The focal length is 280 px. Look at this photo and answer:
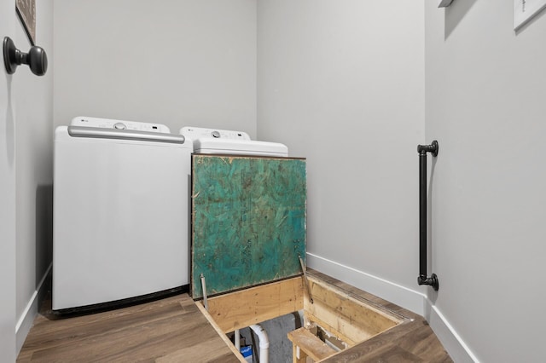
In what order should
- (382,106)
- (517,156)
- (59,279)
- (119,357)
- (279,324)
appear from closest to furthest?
(517,156) < (119,357) < (59,279) < (382,106) < (279,324)

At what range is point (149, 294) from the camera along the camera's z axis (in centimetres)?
149

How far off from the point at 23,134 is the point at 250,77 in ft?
6.40

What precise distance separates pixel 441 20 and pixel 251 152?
3.71 feet

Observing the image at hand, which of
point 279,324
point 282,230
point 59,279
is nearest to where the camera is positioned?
point 59,279

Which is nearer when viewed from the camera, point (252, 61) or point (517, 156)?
point (517, 156)

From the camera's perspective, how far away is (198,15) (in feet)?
7.92

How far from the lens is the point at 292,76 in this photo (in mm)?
2240

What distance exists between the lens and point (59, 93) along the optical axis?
190 cm

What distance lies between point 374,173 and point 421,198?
380 millimetres

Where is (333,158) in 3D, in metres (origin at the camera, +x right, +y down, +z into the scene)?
(0.40, -0.15, 1.84)

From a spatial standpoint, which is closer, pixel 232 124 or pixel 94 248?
pixel 94 248

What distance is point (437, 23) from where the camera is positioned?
1163 mm

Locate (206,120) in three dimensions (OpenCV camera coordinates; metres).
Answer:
(-0.59, -0.54, 2.46)

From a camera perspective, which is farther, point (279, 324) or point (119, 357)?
point (279, 324)

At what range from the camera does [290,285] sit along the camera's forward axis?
1876mm

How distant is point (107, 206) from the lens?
1.38m

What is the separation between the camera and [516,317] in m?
0.66

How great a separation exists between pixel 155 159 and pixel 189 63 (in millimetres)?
1251

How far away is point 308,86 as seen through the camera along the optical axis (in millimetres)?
2062

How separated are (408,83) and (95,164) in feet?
5.18

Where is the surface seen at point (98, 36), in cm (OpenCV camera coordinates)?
(-125, -104, 201)

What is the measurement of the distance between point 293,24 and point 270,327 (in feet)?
8.82
